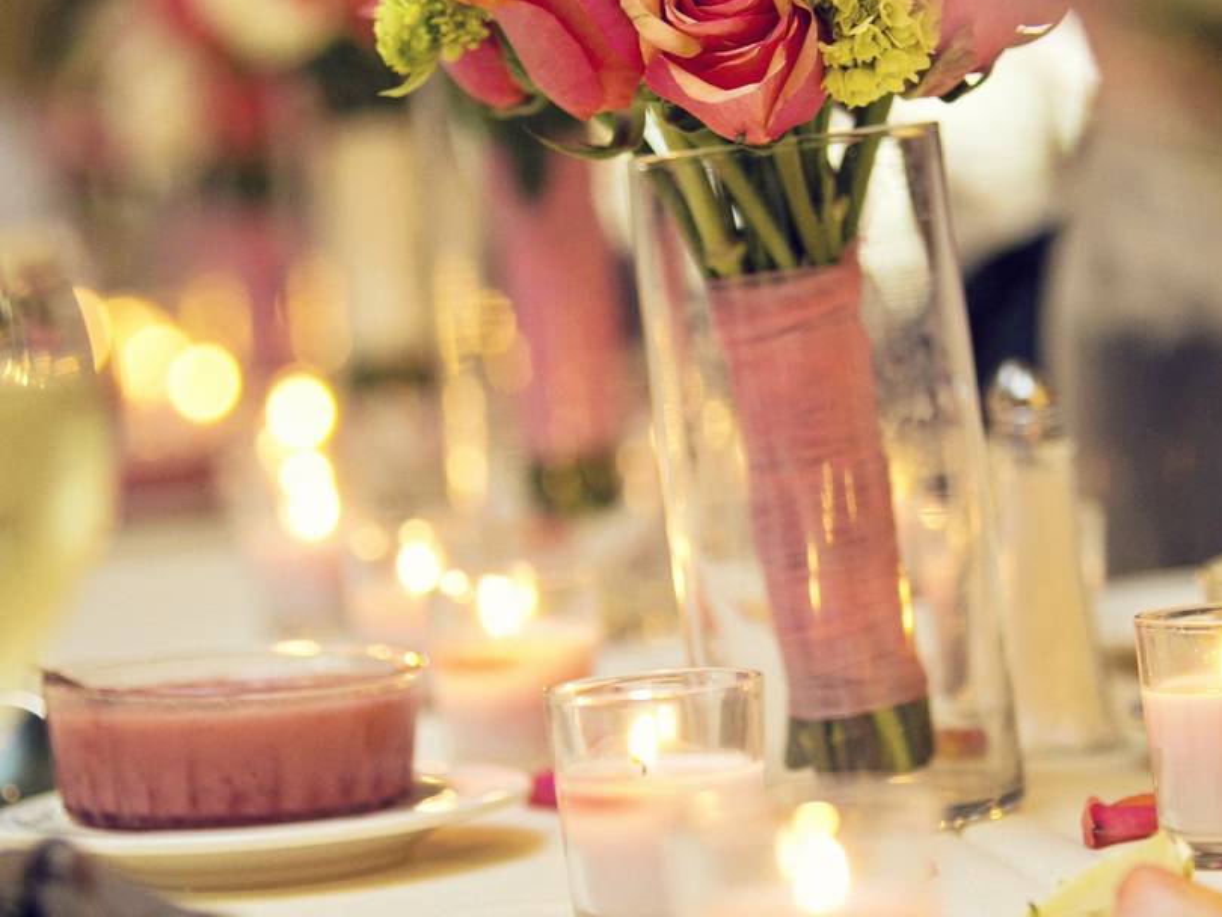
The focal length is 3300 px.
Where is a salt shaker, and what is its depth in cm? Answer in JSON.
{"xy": [1044, 572], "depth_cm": 104.1}
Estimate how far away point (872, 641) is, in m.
0.92
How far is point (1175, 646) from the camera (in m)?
0.85
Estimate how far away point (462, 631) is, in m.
1.14
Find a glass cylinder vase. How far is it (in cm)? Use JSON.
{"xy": [832, 453], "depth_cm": 92.0}
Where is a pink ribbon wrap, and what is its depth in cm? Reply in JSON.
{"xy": [818, 487], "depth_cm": 92.1}
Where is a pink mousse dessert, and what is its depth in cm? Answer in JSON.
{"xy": [234, 736], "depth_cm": 90.0}
